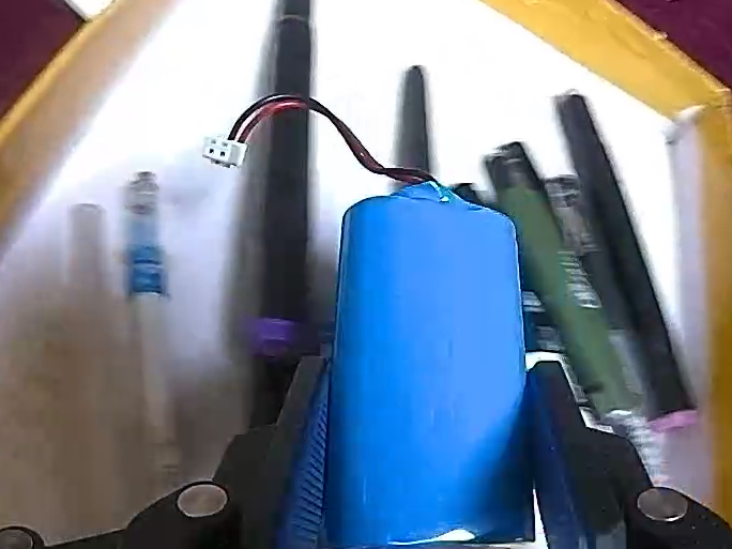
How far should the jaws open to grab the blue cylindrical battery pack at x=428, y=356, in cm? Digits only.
3.5
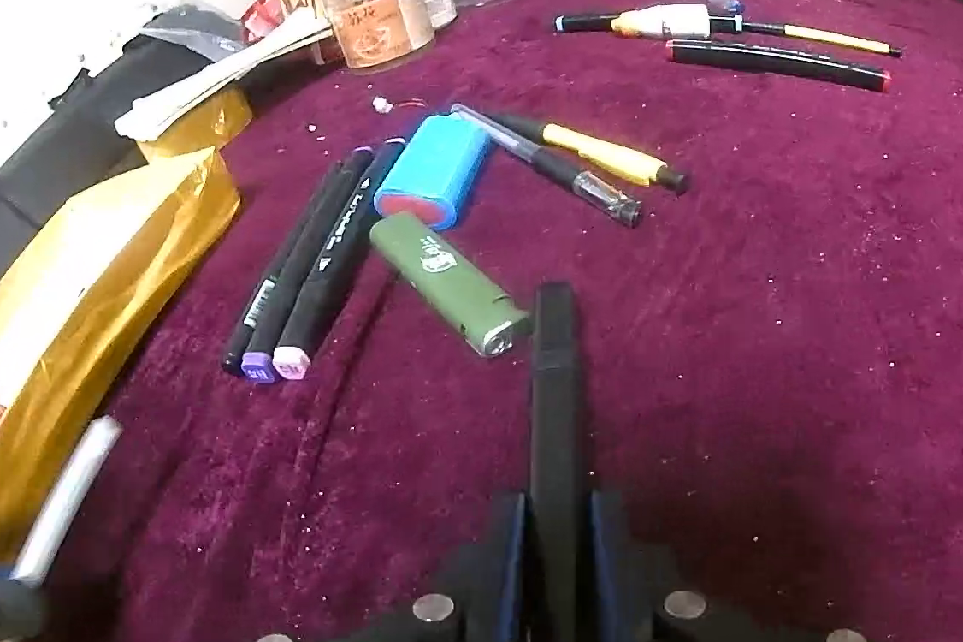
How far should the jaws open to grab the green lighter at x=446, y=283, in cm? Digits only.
2.1
